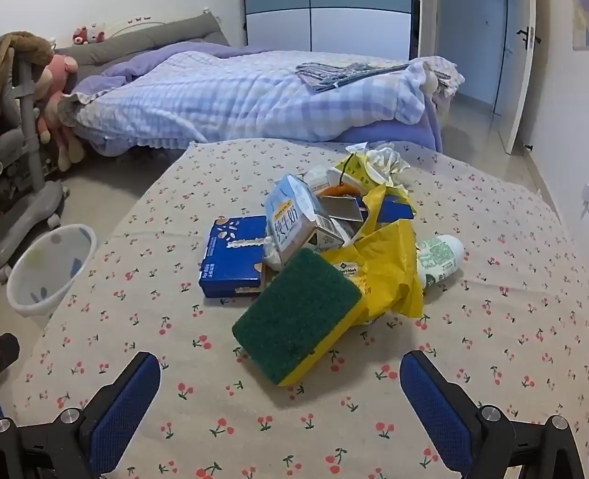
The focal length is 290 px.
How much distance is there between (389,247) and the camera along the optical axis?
0.692 feet

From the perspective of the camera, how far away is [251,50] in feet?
5.631

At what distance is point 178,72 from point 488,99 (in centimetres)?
365.7

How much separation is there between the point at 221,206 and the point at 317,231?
0.602 feet

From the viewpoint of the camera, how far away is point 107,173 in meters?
1.250

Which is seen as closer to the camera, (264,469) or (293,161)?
(264,469)

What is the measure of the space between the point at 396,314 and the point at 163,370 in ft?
0.675

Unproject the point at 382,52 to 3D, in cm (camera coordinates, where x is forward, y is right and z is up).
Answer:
(191.1, 71.8, 154.5)

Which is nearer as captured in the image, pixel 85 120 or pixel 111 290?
pixel 111 290

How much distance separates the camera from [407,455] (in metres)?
0.144

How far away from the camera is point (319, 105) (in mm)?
472

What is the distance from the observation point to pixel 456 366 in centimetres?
19.8

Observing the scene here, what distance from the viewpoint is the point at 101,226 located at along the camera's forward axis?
0.899 m

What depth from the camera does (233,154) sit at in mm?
502

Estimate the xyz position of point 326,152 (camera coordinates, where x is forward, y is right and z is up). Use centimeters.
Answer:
(49.4, 5.7, 15.5)

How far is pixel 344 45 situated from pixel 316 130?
2150 mm

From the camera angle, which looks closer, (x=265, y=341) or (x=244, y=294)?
(x=265, y=341)

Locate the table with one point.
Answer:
(512,410)
